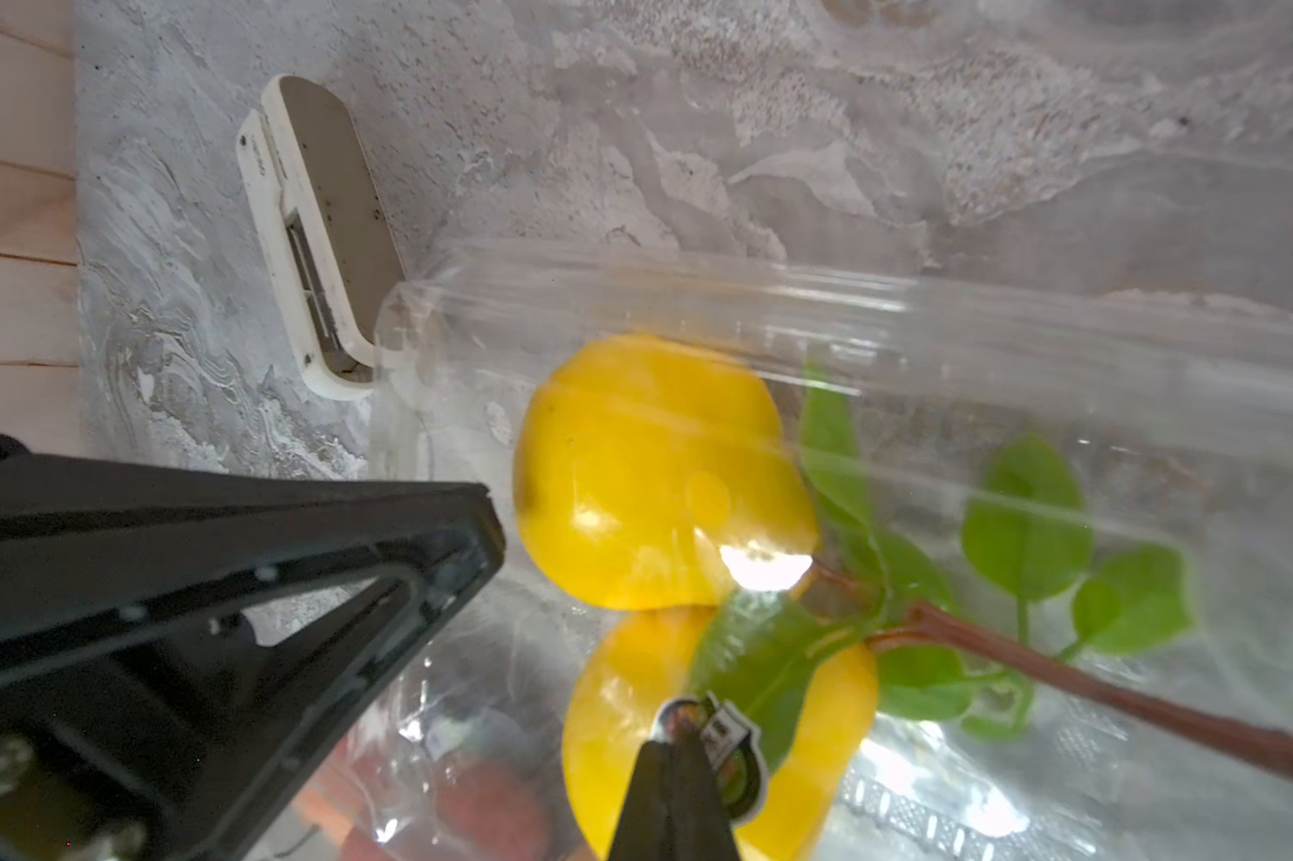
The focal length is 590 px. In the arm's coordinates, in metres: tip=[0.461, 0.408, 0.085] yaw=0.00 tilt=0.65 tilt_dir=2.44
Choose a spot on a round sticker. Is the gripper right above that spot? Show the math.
Round sticker: at (724, 751)
Where the gripper would land: (806, 632)
Gap right in the image: about 0.007 m (as if seen from straight overhead; perspective puts the point's pixel left of the landing spot)
Gap up in the image: about 0.005 m (as if seen from straight overhead; perspective puts the point's pixel below the landing spot)
Image right, in the arm's axes = (cos(yaw), sin(yaw)) = (cos(0.00), sin(0.00)) = (1.000, 0.000)
Image up, in the arm's axes = (-sin(yaw), cos(yaw)) = (0.000, 1.000)
Move = gap right * image right + gap up * image up = 0.007 * (1.000, 0.000) + 0.005 * (0.000, 1.000) = (0.007, 0.005) m
Goal = tip + move = (0.461, 0.408) + (0.007, 0.005) = (0.468, 0.413) m
Length of the move = sqrt(0.007^2 + 0.005^2) = 0.009 m
Lined up (within 0.02 m)? 0.009 < 0.02, so yes
